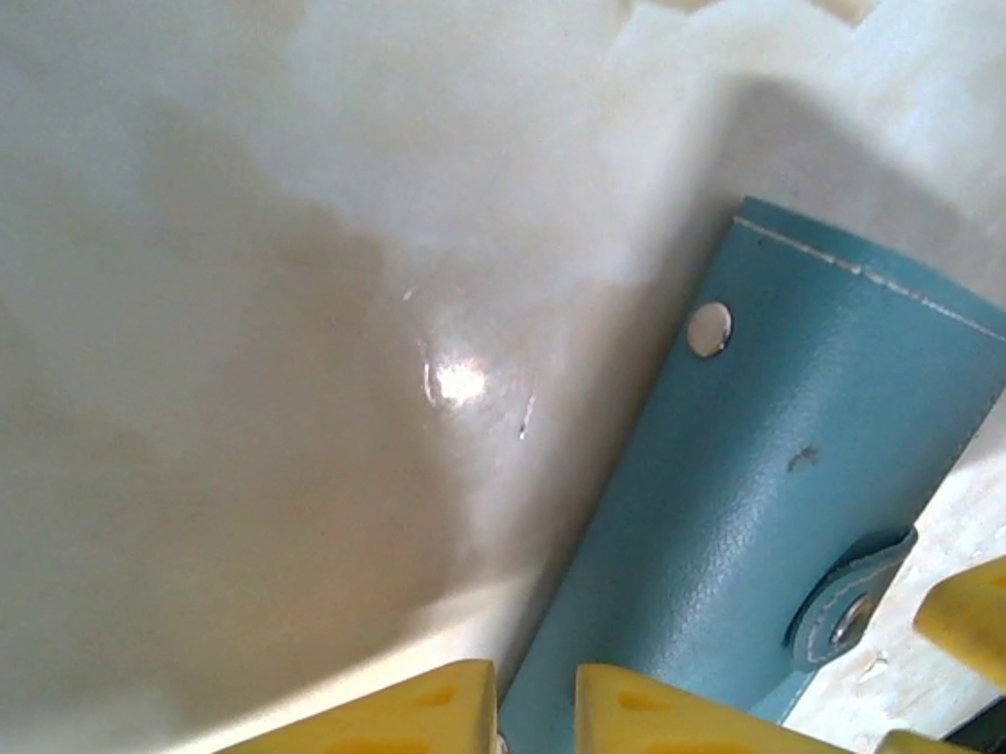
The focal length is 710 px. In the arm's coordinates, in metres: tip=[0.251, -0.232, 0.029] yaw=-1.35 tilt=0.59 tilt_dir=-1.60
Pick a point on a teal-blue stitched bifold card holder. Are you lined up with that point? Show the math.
Teal-blue stitched bifold card holder: at (778, 468)
Going straight down, the gripper lands at: (480, 620)
Gap right in the picture: about 0.028 m
Gap up in the picture: about 0.031 m
Picture right, in the arm's axes = (cos(yaw), sin(yaw)) = (cos(-1.35), sin(-1.35)) = (0.219, -0.976)
Picture up, in the arm's axes = (-sin(yaw), cos(yaw)) = (0.976, 0.219)
Move = gap right * picture right + gap up * picture up = 0.028 * (0.219, -0.976) + 0.031 * (0.976, 0.219) = (0.036, -0.021) m
Target = tip + move = (0.251, -0.232) + (0.036, -0.021) = (0.287, -0.253) m
Distance to move = sqrt(0.036^2 + (-0.021)^2) = 0.042 m
Lined up (within 0.02 m)? 0.042 >= 0.02, so no
